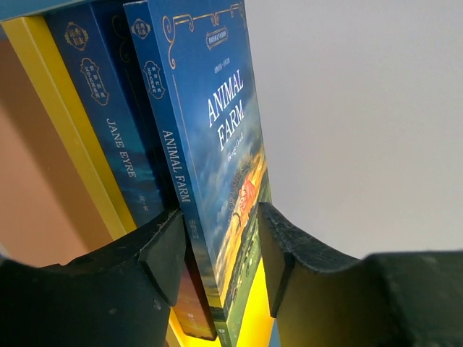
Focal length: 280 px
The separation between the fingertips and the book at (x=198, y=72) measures 68 mm.
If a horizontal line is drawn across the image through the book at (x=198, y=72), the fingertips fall below it.
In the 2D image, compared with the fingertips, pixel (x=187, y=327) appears lower.
